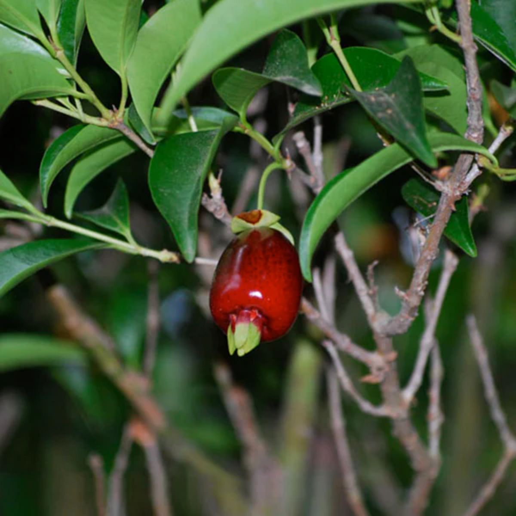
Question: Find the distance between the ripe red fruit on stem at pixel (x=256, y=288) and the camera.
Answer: By my estimate, the ripe red fruit on stem at pixel (x=256, y=288) is 8.1 inches from the camera.

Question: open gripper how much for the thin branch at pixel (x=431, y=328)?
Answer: The true width of the thin branch at pixel (x=431, y=328) is 0.1 inches.

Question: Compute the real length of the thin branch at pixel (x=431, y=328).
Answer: Judging from the image, the thin branch at pixel (x=431, y=328) is about 1.4 inches long.

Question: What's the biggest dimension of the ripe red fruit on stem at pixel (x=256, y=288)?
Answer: Tip to tip, the ripe red fruit on stem at pixel (x=256, y=288) measures about 1.1 inches.

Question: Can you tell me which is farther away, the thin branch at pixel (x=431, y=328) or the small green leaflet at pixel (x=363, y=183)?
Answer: Given the thin branch at pixel (x=431, y=328) and the small green leaflet at pixel (x=363, y=183), the farther one from the lens is the thin branch.

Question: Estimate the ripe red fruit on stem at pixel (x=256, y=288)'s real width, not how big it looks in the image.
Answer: The physical width of the ripe red fruit on stem at pixel (x=256, y=288) comes out to 0.7 inches.

